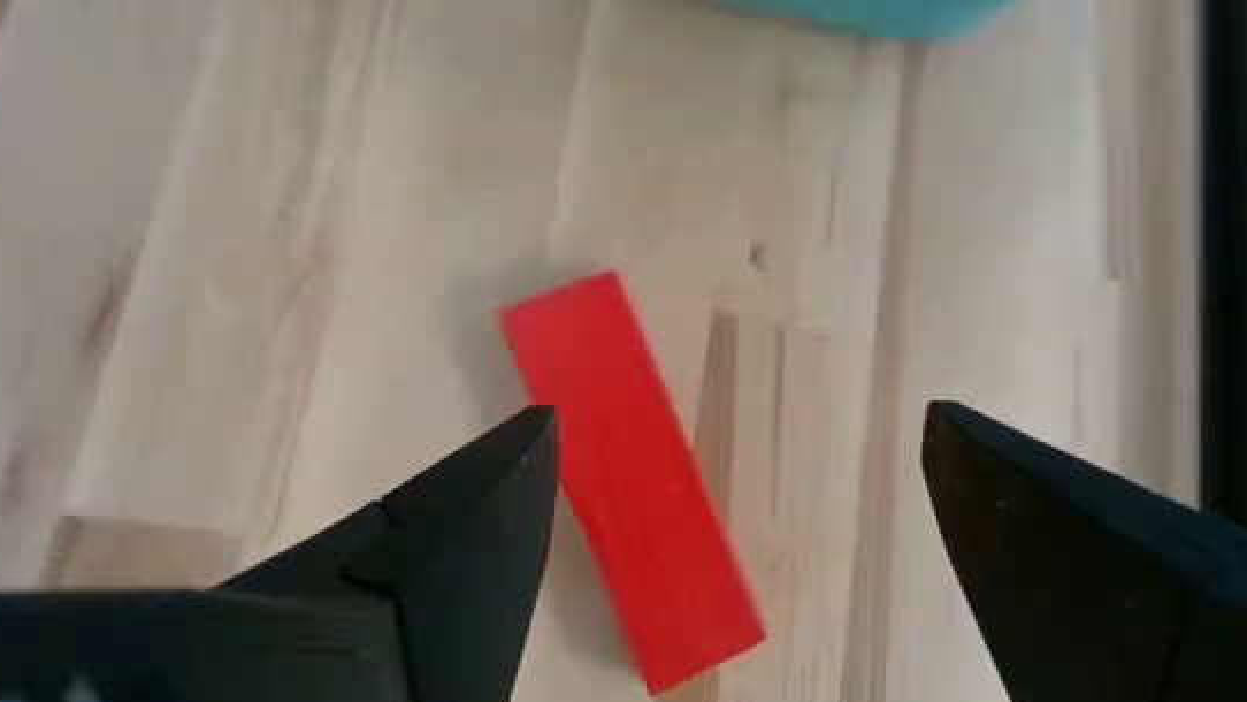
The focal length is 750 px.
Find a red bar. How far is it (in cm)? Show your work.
Location: (631, 486)
Opposite edges: (555, 290), (708, 670)
Size in the image = sqrt((708 - 555)^2 + (670 - 290)^2) = 410 px
Physical size ≈ 9.0 cm
Distance = focal length * physical size / size in the image = 750 * 9.0 / 410 = 16.5 cm
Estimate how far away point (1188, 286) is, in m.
0.21
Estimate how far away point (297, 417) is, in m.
0.17
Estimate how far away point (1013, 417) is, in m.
0.20
